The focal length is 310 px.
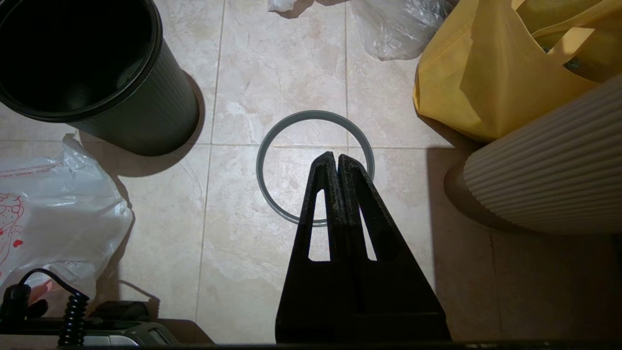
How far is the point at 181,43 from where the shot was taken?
0.74 meters

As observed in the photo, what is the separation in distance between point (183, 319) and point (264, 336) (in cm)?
16.0

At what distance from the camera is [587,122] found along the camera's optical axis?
1.093 ft

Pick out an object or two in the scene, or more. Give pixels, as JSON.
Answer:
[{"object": "hoop", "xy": [267, 145]}]

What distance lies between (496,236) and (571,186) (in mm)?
309

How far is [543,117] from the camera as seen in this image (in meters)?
0.42

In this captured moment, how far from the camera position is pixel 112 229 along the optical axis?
0.60 m

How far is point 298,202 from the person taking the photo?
661mm

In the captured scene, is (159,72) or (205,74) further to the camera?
(205,74)

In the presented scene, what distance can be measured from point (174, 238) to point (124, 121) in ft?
0.86

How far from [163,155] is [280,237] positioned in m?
0.31

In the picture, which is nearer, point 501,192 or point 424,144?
point 501,192

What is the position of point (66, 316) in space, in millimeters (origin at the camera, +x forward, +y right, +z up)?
(362, -288, -166)

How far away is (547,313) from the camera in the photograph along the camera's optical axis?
62.6 cm

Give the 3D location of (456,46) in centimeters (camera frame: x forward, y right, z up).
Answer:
(57.4, 26.8, 23.9)

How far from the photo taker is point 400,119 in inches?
27.73

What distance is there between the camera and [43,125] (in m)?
0.69

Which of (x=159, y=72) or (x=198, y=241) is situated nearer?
(x=159, y=72)
